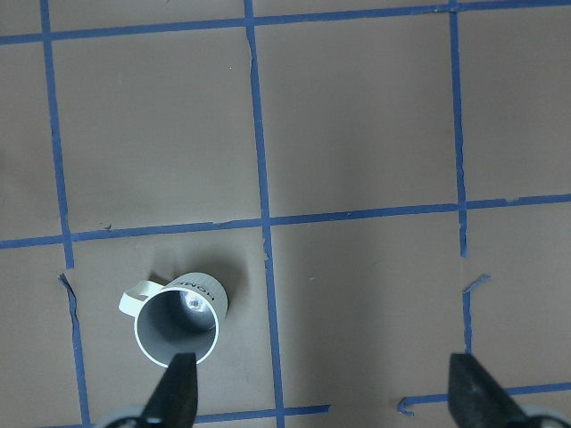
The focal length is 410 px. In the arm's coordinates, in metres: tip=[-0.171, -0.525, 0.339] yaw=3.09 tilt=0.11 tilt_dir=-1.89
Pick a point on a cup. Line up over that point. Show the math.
Cup: at (179, 316)
Where the gripper would land: (292, 260)
Gap right in the image ≈ -0.139 m
Gap up in the image ≈ -0.065 m
Image right, in the arm's axes = (cos(yaw), sin(yaw)) = (cos(3.09), sin(3.09)) = (-0.999, 0.052)
Image up, in the arm's axes = (-sin(yaw), cos(yaw)) = (-0.052, -0.999)
Move = gap right * image right + gap up * image up = -0.139 * (-0.999, 0.052) + (-0.065) * (-0.052, -0.999) = (0.142, 0.058) m
Target = tip + move = (-0.171, -0.525) + (0.142, 0.058) = (-0.029, -0.467) m
Distance to move = sqrt(0.142^2 + 0.058^2) = 0.153 m
Lined up before the move (within 0.02 m)? 0.153 >= 0.02, so no
